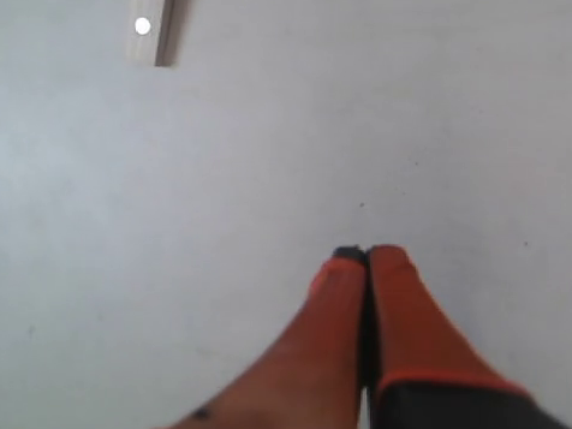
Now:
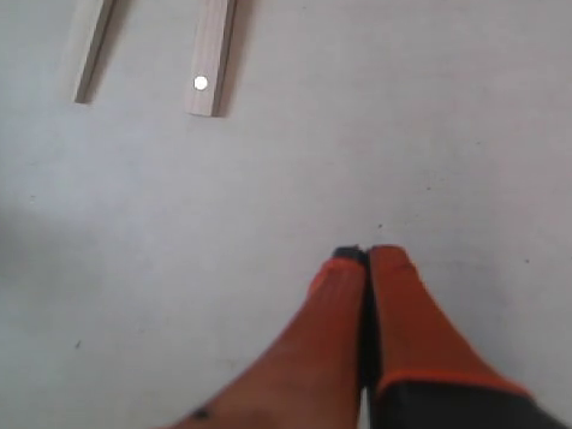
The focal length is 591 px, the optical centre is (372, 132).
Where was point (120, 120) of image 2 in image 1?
[51, 69]
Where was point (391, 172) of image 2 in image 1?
[371, 139]
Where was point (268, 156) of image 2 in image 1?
[228, 117]
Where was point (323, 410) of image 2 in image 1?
on the gripper
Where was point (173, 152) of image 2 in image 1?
[116, 108]
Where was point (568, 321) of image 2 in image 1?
[568, 310]
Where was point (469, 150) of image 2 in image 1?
[461, 116]
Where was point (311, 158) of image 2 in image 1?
[278, 119]
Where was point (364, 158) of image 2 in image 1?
[340, 121]
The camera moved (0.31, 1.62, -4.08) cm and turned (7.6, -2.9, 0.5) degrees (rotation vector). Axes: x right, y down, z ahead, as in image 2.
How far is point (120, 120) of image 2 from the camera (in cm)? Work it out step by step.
Match in image 1: (51, 69)
Lens distortion: small
Without the rotation = (51, 69) rotated by (-7.6, 2.9, -0.5) degrees = (90, 151)
Disparity in y = 151 - 120 = 31 px
Pixels from centre = 151 - 132 = 19 px
Depth = (focal length * move down - pixels from centre * move ahead) / disparity = (591 * 1.62 - 19 * (-4.08)) / 31 = (957.42 - (-77.52)) / 31 = 1034.94 / 31 = 33.4 cm
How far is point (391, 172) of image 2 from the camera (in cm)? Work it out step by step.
Match in image 1: (371, 139)
Lens distortion: small
Without the rotation = (371, 139) rotated by (-7.6, 2.9, -0.5) degrees = (402, 218)
Disparity in y = 218 - 172 = 46 px
Pixels from centre = 218 - 132 = 86 px
Depth = (focal length * move down - pixels from centre * move ahead) / disparity = (591 * 1.62 - 86 * (-4.08)) / 46 = (957.42 - (-350.88)) / 46 = 1308.3 / 46 = 28.4 cm
